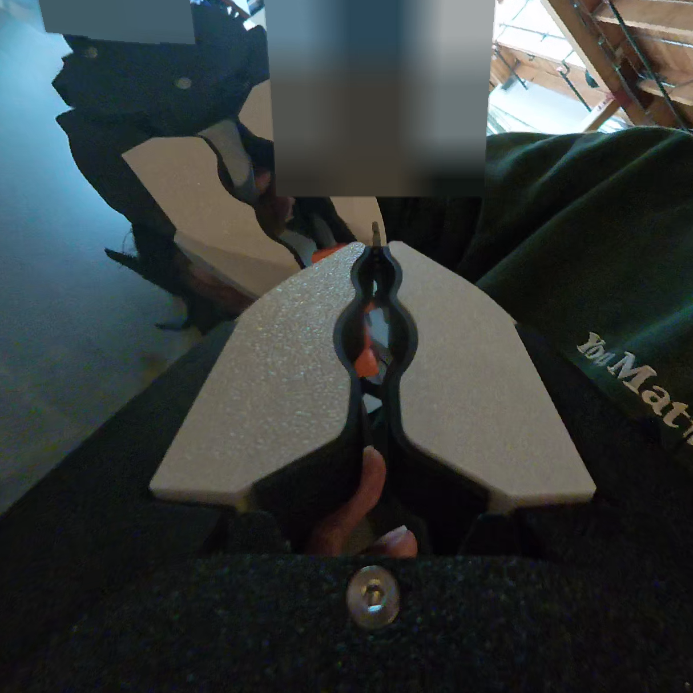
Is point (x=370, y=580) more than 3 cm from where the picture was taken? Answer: Yep.
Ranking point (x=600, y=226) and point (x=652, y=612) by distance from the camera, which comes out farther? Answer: Point (x=600, y=226).
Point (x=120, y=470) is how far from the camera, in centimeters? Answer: 7.2 cm.
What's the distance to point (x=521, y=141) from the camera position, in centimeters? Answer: 38.3 cm.
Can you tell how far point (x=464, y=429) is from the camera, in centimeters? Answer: 7.4 cm.
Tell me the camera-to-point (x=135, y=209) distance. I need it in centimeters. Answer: 15.3 cm.
